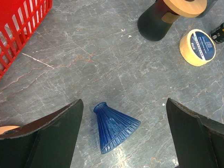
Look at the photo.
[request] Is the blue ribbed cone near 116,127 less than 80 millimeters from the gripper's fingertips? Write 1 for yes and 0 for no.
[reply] 0
